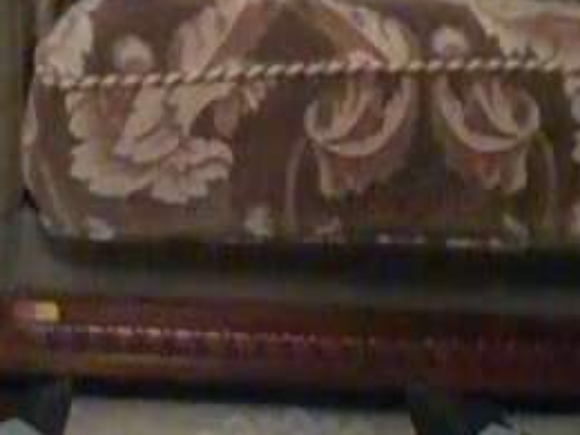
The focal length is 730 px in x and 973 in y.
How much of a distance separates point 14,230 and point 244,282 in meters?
0.309

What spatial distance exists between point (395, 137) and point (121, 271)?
1.243ft

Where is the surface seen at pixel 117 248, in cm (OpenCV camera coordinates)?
(-23.0, 3.1, 94.4)

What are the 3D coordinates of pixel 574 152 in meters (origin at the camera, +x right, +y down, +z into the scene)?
(0.341, -0.060, 0.925)

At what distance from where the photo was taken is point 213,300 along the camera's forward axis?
3.262 ft

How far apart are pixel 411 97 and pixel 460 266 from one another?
23.4cm

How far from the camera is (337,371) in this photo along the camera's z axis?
1036mm

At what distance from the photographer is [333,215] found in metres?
0.887

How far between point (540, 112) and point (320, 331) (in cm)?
35.5

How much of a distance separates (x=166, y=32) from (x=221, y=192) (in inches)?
6.22

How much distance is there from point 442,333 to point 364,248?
20.5 centimetres

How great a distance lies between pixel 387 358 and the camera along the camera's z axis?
104.5 cm

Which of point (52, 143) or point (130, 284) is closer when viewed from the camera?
point (52, 143)

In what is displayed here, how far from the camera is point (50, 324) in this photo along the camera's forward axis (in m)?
0.944

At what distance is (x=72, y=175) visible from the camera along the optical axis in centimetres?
82.6

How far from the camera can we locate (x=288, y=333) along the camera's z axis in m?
1.018

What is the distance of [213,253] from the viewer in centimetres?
97.2

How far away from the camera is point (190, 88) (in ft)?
2.744

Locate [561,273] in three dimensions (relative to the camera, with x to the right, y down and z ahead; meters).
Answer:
(0.371, 0.056, 1.062)
